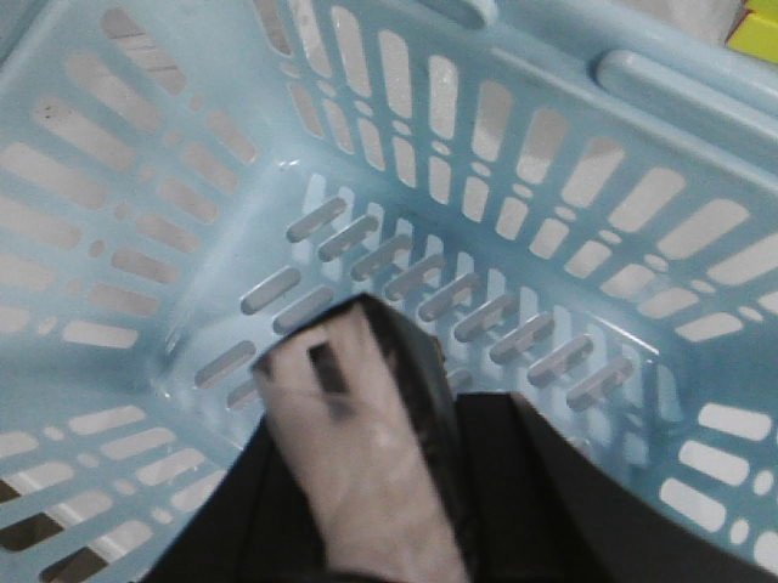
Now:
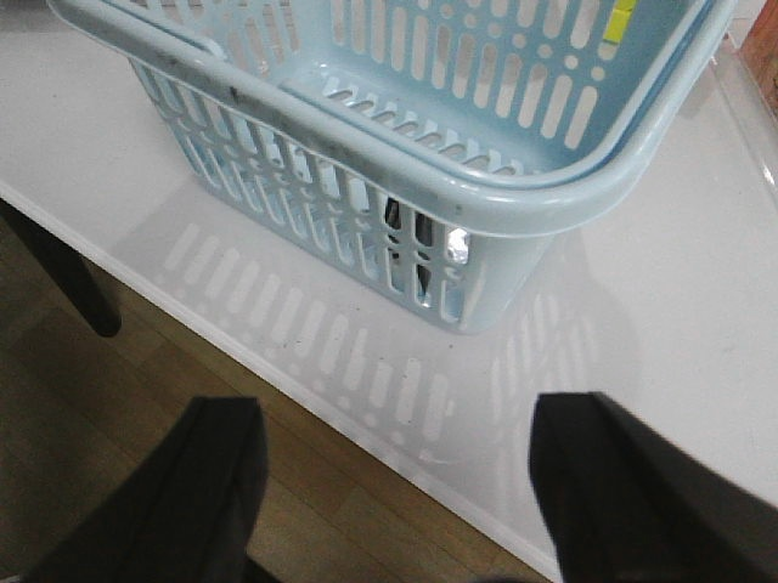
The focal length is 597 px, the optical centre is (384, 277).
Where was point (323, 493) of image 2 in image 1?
hidden
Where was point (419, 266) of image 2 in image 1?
out of view
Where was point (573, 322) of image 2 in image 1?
out of view
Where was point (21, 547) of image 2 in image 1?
hidden
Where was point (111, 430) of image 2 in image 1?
hidden
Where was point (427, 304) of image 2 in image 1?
out of view
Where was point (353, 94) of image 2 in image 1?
[347, 206]
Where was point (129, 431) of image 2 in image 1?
hidden
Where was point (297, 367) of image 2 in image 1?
out of view
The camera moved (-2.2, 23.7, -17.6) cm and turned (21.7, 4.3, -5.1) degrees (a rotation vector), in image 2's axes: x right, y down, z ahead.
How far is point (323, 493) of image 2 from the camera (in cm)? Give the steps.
Match in image 1: hidden, so can't triangulate
Depth by eye ≈ 107.9 cm
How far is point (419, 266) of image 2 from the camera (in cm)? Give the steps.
Match in image 1: out of view, so can't triangulate
Depth by eye ≈ 34.7 cm
